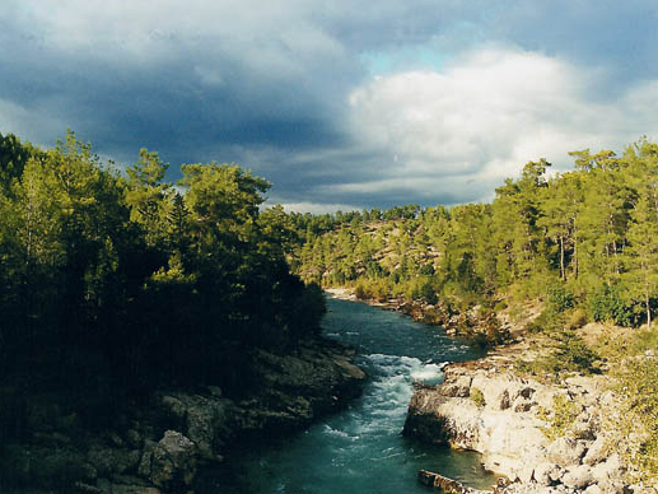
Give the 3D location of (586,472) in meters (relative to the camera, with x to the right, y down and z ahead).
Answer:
(13.79, 12.14, 25.33)

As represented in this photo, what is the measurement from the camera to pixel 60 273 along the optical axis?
27840 mm

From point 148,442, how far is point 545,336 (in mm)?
50432

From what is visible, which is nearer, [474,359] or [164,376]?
[164,376]

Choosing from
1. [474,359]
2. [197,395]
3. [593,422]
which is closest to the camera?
[593,422]

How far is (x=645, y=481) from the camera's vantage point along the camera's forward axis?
874 inches

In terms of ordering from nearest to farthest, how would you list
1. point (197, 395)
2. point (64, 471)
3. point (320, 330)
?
point (64, 471)
point (197, 395)
point (320, 330)

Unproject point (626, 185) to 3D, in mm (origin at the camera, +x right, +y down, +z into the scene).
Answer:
(37610, -7767, 60406)

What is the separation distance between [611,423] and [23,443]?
31239 millimetres

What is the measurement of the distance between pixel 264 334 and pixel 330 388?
28.8 ft

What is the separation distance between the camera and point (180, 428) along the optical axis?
3154 centimetres

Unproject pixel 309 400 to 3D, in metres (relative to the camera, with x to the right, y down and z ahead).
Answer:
(-1.74, 13.81, 42.44)

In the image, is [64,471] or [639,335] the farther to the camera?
[639,335]

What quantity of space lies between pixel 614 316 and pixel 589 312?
4.76m

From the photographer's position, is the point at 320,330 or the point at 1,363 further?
the point at 320,330

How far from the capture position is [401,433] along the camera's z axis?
3670 cm

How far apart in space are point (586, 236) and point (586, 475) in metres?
51.7

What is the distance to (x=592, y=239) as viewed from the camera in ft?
226

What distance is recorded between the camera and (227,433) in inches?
1368

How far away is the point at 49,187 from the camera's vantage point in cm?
3014

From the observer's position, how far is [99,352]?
30.6 m

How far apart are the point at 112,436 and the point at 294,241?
4163cm

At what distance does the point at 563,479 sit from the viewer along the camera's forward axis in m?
25.3
